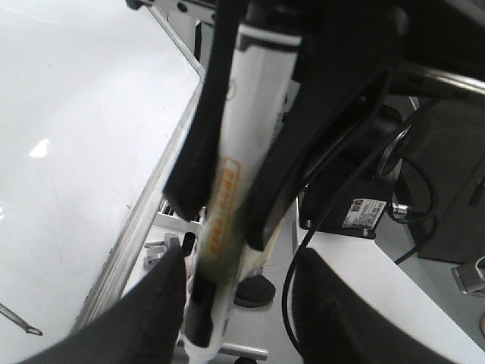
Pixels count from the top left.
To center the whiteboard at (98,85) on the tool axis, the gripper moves 12 cm left and 2 cm up.
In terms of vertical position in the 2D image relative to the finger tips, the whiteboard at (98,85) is further up.
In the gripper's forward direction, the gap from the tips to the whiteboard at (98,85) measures 23 cm.
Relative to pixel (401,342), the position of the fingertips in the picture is higher.
